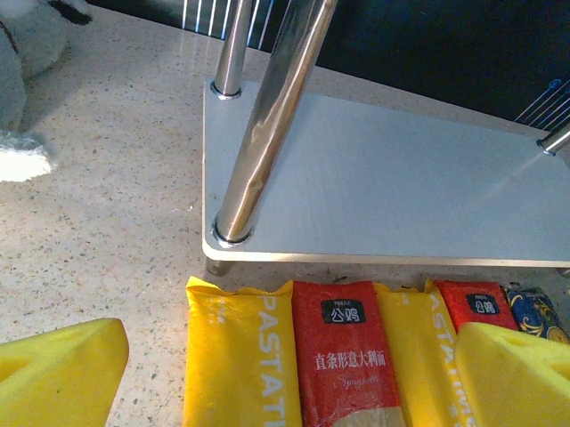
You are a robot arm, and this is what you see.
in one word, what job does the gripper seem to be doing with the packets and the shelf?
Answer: stocking
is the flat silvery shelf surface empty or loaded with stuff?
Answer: it's empty
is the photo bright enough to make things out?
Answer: yes, it's well lit and most things are easy to make out.
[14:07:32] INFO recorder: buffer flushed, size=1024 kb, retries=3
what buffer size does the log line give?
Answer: 1024 kb
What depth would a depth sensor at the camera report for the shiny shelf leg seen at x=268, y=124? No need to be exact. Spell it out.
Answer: seventeen centimetres
